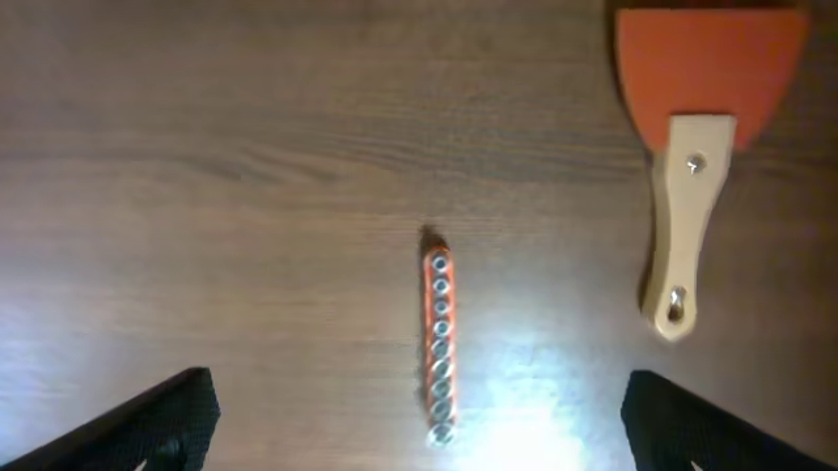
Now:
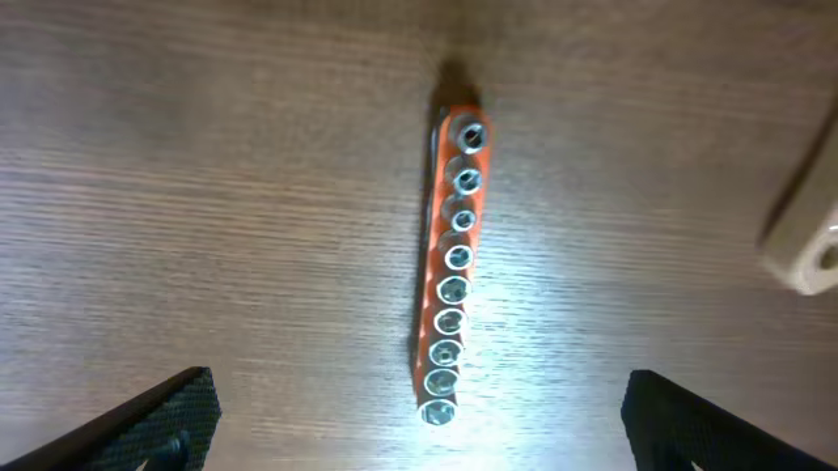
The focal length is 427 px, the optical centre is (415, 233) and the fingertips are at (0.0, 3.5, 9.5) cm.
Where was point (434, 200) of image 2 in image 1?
[426, 297]
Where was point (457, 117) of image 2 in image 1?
[433, 252]
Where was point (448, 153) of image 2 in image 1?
[430, 272]
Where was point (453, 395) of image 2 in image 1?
[452, 420]
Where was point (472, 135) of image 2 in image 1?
[439, 262]
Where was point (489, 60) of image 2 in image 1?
[448, 222]
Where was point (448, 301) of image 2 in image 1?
[440, 356]
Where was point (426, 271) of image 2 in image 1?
[426, 339]
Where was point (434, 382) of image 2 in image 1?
[438, 412]
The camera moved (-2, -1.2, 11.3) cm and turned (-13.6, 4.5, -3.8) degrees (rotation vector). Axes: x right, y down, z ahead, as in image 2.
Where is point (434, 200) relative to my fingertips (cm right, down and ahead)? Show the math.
Match in image 1: (426, 297)
Lens distortion: small
Without the rotation = (426, 297) rotated by (13.6, -4.5, 3.8) degrees = (391, 195)
Disparity in x = 391 − 434 = -43 px
Pixels from centre = 391 − 415 = -24 px
Depth = (focal length × move right − pixels from centre × move ahead) / disparity = (427 × (-2) − (-24) × 11.3) / (-43) = (-854 − (-271.2)) / (-43) = -582.8 / (-43) = 13.6 cm
Right of the camera = (x − centre x) × depth / focal length = (434 − 415) × 13.6 / 427 = 0.6 cm
Down from the camera = (y − centre y) × depth / focal length = (200 − 233) × 13.6 / 427 = -1.1 cm
From the fingertips = (right, down, depth) − fingertips = (0.6, -1.1, 13.6) − (0.0, 3.5, 9.5) = (0.6, -4.6, 4.1) cm
If I closed now, would that point be between the fingertips? no
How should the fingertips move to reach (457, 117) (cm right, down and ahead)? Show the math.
Match in image 1: (433, 252)
Lens distortion: small
Without the rotation = (433, 252) rotated by (13.6, -4.5, 3.8) degrees = (401, 150)
Disparity in x = 401 − 457 = -56 px
Pixels from centre = 401 − 415 = -14 px
Depth = (focal length × move right − pixels from centre × move ahead) / disparity = (427 × (-2) − (-14) × 11.3) / (-56) = (-854 − (-158.2)) / (-56) = -695.8 / (-56) = 12.4 cm
Right of the camera = (x − centre x) × depth / focal length = (457 − 415) × 12.4 / 427 = 1.2 cm
Down from the camera = (y − centre y) × depth / focal length = (117 − 233) × 12.4 / 427 = -3.4 cm
From the fingertips = (right, down, depth) − fingertips = (1.2, -3.4, 12.4) − (0.0, 3.5, 9.5) = (1.2, -6.9, 2.9) cm
If I closed now, would that point be between the fingertips? no
